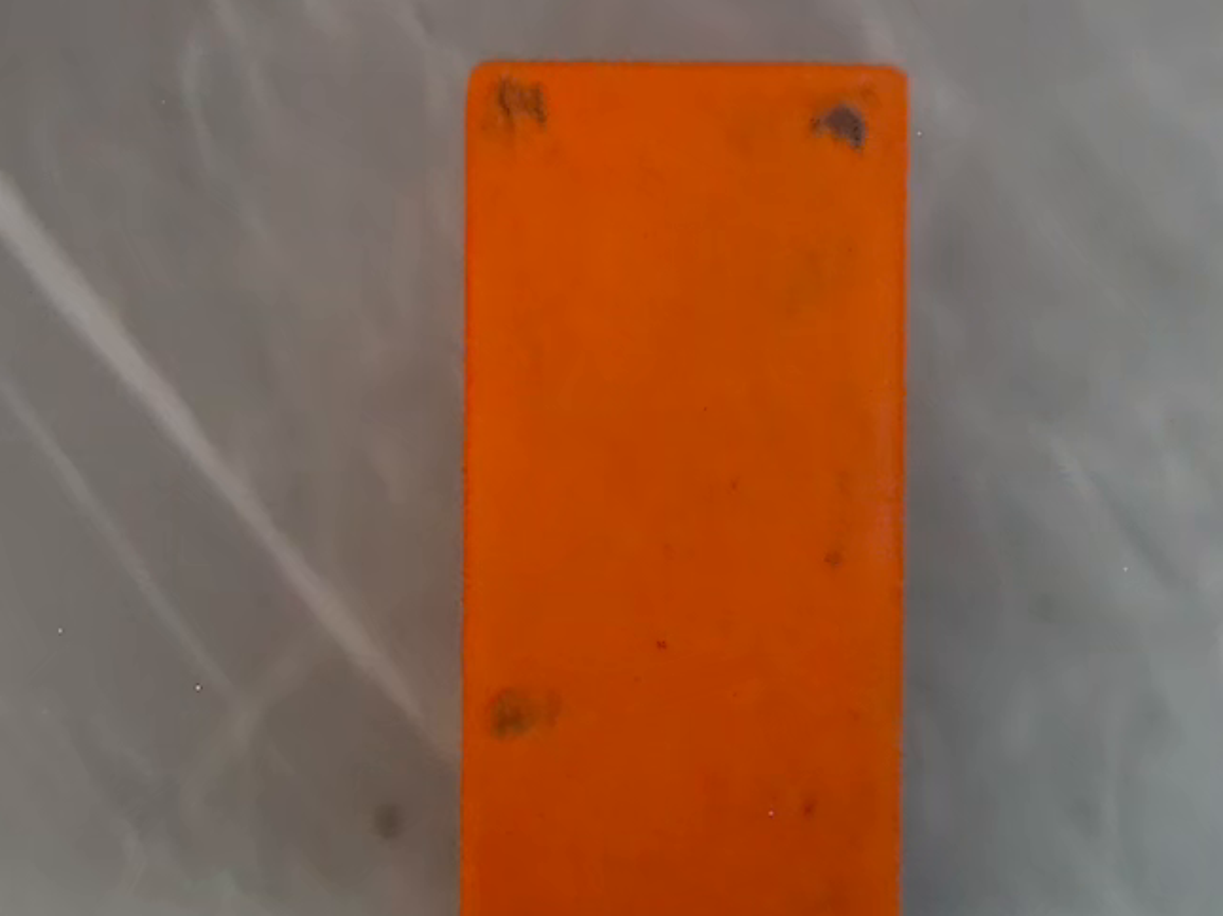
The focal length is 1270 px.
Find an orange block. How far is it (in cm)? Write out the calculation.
Location: (680, 470)
Endpoints: (463, 779), (898, 784)
Span in pixels = sqrt((898 - 463)^2 + (784 - 779)^2) = 435 px
Real span: about 2.8 cm
Distance = focal length * real span / span in pixels = 1270 * 2.8 / 435 = 8.2 cm
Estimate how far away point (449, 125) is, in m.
0.098
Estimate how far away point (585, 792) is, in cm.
8.3
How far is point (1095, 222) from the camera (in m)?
0.096
